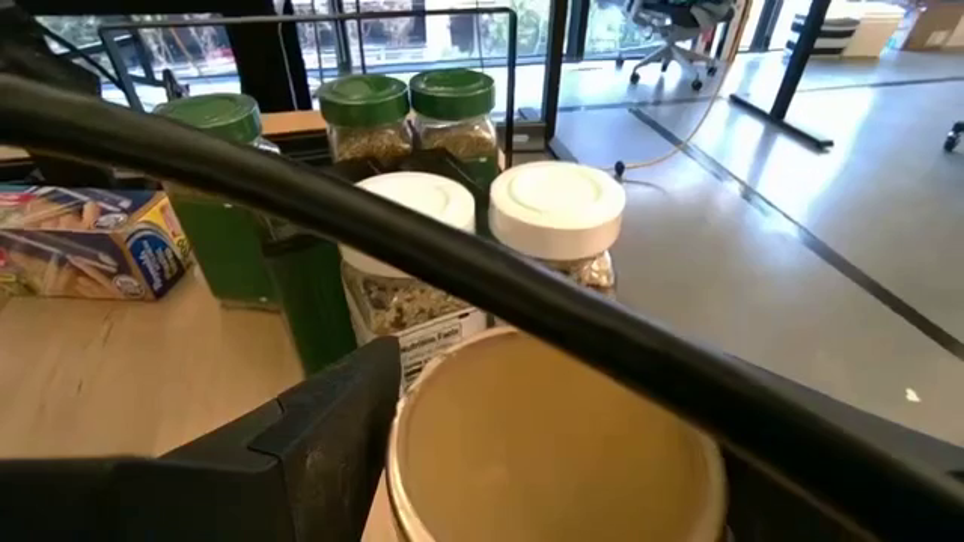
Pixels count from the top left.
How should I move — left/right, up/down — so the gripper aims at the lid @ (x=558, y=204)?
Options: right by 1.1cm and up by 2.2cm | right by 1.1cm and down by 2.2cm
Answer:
right by 1.1cm and up by 2.2cm
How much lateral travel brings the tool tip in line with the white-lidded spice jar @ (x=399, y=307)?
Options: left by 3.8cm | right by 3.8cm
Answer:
left by 3.8cm
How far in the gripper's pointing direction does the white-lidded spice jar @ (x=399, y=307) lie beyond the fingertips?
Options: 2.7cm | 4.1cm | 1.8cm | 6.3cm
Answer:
4.1cm
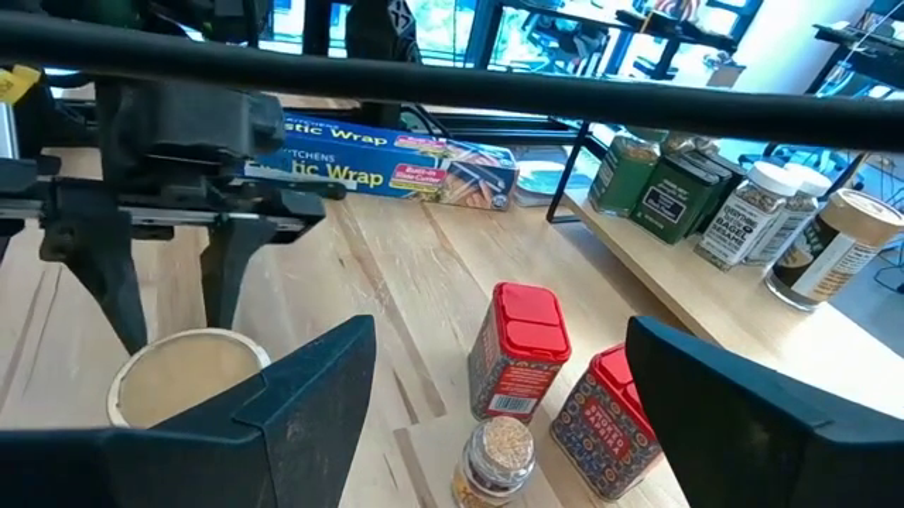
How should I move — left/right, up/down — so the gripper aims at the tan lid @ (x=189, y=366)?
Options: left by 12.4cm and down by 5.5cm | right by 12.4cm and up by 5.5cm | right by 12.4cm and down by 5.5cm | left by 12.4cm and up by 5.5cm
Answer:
left by 12.4cm and down by 5.5cm
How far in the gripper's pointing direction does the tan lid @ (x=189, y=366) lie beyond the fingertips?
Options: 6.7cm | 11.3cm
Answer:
6.7cm
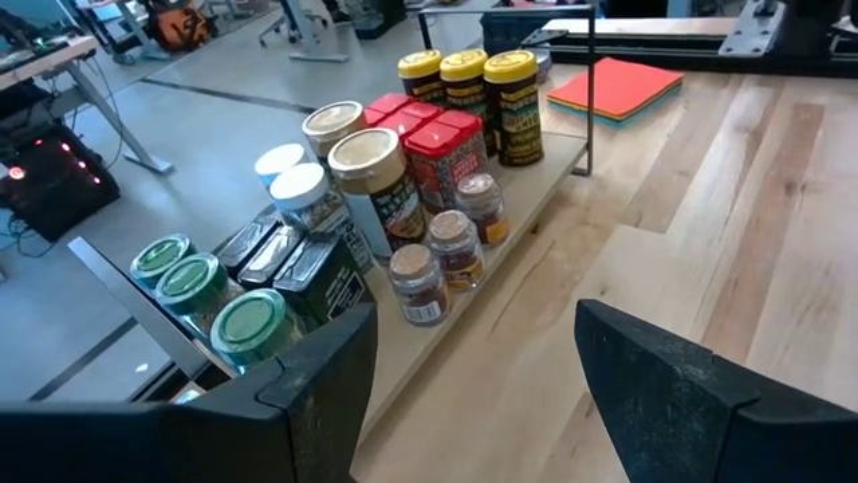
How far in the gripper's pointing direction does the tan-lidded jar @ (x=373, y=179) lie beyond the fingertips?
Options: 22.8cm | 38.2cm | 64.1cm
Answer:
22.8cm
